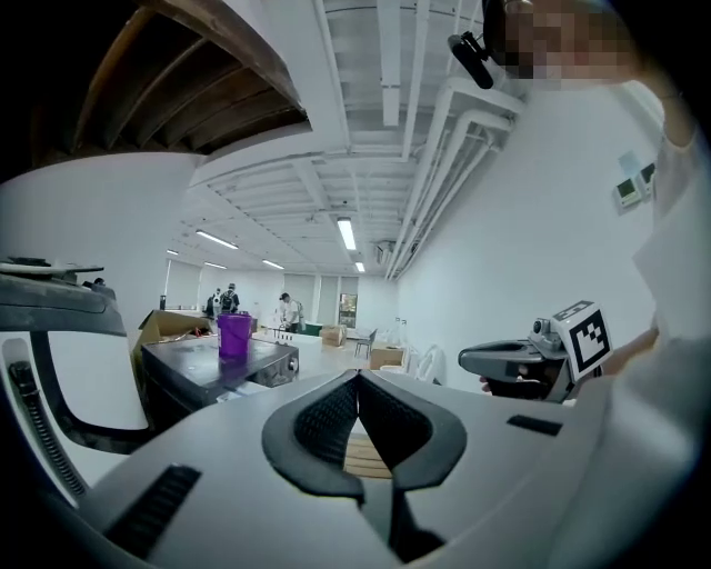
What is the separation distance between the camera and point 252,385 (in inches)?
19.06

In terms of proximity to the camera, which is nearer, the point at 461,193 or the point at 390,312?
the point at 461,193

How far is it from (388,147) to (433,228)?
153.0 cm

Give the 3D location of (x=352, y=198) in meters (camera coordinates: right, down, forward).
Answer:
(-0.043, -1.267, 2.247)

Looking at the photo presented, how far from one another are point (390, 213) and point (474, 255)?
5.318ft

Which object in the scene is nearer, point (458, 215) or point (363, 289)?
point (458, 215)

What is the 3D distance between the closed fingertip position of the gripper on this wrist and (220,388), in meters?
0.540

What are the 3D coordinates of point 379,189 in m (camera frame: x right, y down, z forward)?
(0.311, -1.266, 1.996)

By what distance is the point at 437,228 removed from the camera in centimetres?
230.3

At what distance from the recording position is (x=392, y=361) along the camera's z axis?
2.872 metres

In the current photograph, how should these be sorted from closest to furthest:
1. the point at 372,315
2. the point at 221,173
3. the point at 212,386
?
the point at 212,386 → the point at 221,173 → the point at 372,315

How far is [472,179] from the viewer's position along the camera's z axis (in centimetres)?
124.8

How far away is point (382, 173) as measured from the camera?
1.703m

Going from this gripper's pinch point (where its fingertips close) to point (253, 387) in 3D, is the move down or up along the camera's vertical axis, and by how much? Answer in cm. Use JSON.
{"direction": "down", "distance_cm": 30.6}

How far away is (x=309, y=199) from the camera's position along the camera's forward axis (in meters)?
2.299

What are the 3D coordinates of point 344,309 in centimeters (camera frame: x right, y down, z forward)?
(-30.8, 68.4, 472.0)

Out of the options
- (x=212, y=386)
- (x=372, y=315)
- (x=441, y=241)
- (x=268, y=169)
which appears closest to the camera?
(x=212, y=386)

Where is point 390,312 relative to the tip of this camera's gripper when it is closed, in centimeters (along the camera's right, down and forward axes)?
(97.1, 71.2, 448.0)

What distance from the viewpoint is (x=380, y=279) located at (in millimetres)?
4695

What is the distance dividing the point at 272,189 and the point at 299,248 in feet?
7.662

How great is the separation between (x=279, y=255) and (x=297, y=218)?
6.459 feet

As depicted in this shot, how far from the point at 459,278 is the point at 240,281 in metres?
5.609

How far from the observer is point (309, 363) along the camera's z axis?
322.6cm

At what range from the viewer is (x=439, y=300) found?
212.4 centimetres

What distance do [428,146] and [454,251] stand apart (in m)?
1.187

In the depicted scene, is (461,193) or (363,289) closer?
(461,193)

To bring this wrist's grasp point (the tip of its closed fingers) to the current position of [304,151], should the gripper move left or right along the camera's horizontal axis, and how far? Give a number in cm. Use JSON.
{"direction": "left", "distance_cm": 45.2}
